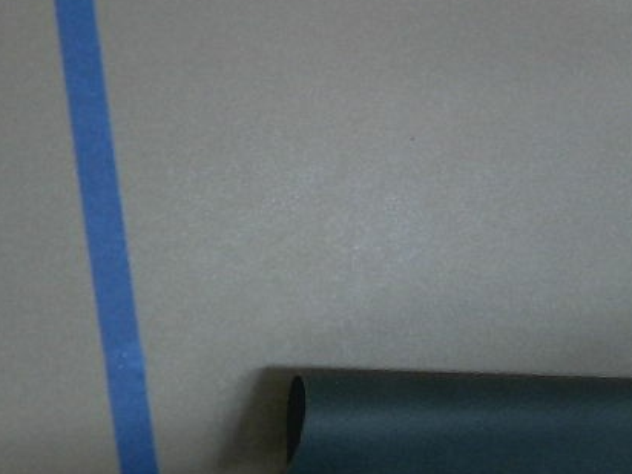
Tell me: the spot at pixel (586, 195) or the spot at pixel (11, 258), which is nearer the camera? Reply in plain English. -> Closer: the spot at pixel (11, 258)
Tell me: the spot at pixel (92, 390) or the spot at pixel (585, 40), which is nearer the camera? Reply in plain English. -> Closer: the spot at pixel (92, 390)
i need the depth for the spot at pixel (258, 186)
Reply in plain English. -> About 0.220 meters.
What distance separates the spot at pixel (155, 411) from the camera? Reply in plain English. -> 0.208 meters from the camera.
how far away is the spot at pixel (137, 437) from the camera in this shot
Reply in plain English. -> The depth is 0.206 meters.
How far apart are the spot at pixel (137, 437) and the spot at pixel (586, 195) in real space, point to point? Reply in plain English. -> Estimated: 0.191 meters.
